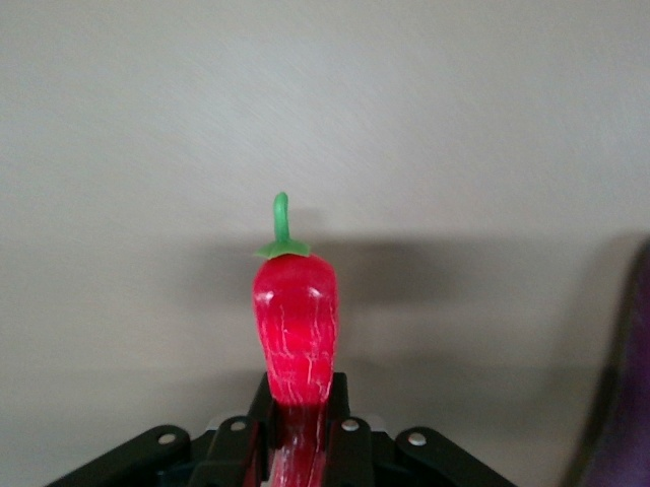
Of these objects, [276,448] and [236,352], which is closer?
[276,448]

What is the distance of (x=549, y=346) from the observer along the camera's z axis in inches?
6.97

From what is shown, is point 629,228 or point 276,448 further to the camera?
point 629,228

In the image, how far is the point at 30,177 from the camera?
166 millimetres

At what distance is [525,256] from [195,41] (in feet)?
0.538

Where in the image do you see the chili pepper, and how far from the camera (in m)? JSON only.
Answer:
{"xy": [297, 327], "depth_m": 0.124}

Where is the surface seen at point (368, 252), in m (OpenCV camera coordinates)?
(0.017, 0.002, 0.171)

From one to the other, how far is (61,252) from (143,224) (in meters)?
0.040

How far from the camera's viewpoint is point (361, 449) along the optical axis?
0.334 ft

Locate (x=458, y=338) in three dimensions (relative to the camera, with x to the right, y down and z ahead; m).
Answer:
(0.059, 0.041, 0.177)

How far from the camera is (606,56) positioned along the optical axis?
0.510 ft

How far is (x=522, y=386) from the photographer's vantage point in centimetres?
18.1

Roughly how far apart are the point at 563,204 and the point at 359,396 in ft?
0.404

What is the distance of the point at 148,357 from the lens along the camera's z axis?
18.0 cm

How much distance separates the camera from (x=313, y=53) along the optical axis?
156 millimetres

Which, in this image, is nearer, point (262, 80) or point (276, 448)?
point (276, 448)

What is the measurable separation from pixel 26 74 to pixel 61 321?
0.347ft

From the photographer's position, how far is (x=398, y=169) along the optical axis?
16.4 centimetres
